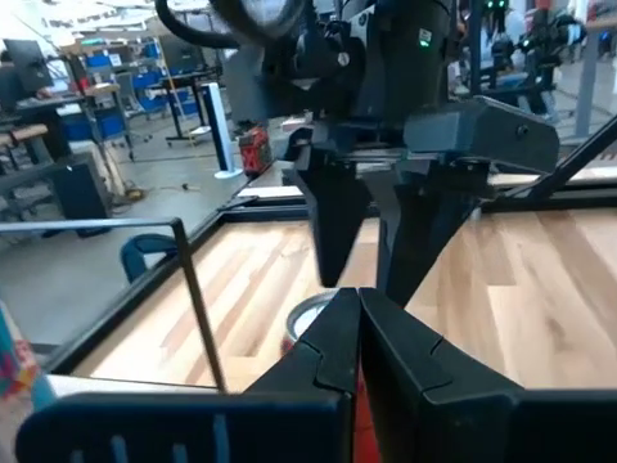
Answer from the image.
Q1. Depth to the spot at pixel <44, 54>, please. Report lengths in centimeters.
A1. 389.8 centimeters.

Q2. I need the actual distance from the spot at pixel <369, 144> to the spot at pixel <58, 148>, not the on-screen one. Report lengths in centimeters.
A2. 418.3 centimeters.

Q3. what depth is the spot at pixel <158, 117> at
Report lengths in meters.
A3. 5.361 meters.

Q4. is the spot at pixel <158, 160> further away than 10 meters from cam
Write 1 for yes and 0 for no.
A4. 0

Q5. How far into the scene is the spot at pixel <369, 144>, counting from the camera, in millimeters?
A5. 215 millimeters.

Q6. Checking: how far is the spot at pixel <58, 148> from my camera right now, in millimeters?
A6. 3696 millimeters.

